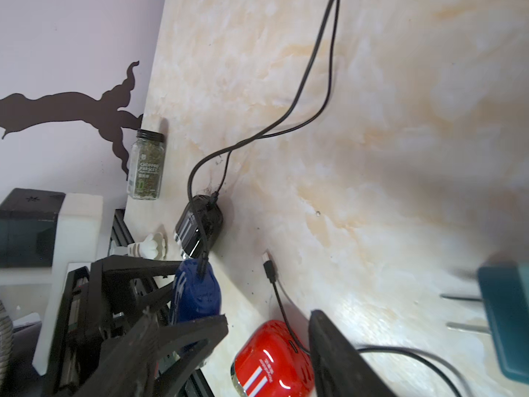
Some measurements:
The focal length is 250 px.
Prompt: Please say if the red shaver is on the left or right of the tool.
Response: Right.

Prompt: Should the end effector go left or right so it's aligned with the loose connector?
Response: Right.

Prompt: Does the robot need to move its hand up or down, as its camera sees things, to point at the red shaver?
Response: Down.

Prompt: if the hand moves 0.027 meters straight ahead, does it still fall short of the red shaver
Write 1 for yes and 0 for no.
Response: 1

